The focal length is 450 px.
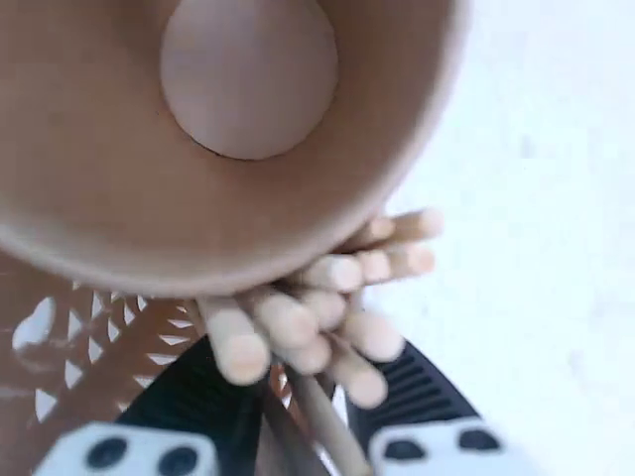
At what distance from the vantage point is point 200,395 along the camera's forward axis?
0.09 meters

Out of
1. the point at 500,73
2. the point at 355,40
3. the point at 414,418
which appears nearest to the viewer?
the point at 414,418

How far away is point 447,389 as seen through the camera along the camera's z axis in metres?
0.09

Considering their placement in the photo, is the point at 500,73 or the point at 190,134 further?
the point at 500,73

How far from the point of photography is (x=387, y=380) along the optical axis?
9.3 cm

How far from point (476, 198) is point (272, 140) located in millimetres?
154

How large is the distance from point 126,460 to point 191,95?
4.60 inches

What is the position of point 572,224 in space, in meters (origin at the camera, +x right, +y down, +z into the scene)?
(0.147, -0.008, 0.269)

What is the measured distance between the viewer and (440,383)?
0.295 feet

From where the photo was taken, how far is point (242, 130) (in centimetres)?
15.5

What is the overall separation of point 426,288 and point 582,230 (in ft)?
0.33

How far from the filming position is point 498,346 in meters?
0.28

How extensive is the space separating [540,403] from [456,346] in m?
0.07

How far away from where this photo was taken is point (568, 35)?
0.25m

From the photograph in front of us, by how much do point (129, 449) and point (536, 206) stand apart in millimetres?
255

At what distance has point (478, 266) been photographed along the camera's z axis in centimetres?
27.2

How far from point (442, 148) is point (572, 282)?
11.6 cm

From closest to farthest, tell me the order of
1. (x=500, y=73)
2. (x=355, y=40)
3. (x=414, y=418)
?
(x=414, y=418), (x=355, y=40), (x=500, y=73)

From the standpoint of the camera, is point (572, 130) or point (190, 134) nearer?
point (190, 134)

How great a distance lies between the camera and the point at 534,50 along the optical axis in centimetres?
25.1

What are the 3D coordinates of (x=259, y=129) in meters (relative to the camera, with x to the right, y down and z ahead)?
(-0.024, -0.038, 0.155)

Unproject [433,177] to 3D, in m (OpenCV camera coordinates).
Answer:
(0.062, -0.036, 0.262)
